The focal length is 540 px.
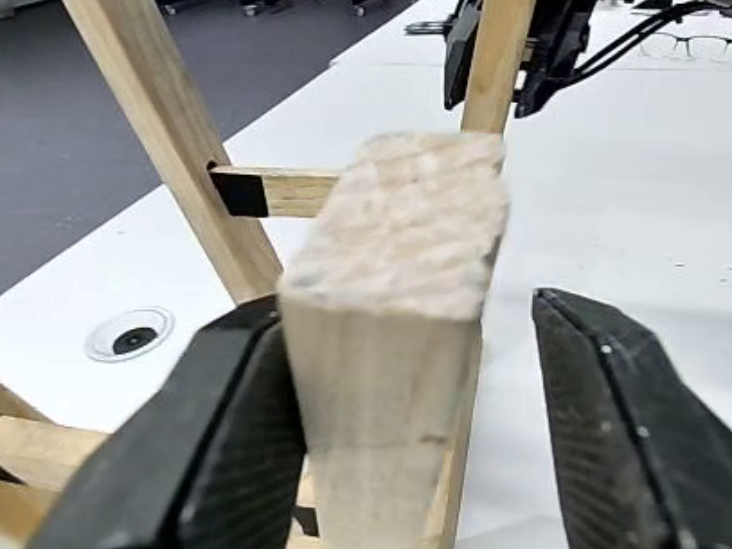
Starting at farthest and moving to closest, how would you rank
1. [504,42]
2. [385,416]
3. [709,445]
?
1. [504,42]
2. [385,416]
3. [709,445]

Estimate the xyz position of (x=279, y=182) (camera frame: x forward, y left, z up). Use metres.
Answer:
(0.219, 0.033, 0.036)

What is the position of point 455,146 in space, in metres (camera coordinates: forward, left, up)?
(0.092, -0.015, 0.022)

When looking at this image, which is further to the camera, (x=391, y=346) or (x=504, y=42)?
(x=504, y=42)

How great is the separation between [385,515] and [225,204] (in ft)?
0.527

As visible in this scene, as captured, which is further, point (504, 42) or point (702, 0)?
point (702, 0)

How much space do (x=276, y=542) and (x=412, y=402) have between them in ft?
0.093

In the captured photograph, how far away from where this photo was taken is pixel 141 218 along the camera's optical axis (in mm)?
573

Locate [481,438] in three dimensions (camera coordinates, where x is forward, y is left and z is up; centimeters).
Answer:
(30.7, -6.6, -9.5)

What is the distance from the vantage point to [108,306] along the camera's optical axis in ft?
1.507

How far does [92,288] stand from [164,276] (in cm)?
5.5

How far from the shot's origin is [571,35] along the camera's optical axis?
0.275 meters

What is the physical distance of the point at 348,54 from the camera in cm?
100.1

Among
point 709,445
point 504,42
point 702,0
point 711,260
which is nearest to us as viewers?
point 709,445

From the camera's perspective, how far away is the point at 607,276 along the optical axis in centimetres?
41.2

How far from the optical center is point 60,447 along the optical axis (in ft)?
0.571

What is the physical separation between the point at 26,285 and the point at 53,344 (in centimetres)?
9.8

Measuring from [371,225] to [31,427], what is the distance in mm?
157

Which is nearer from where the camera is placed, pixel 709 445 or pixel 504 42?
pixel 709 445

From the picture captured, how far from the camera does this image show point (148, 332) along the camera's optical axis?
0.427 meters

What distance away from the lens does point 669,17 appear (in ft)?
1.096

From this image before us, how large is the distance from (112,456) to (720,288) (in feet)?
1.431

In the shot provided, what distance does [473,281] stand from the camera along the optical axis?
0.067m
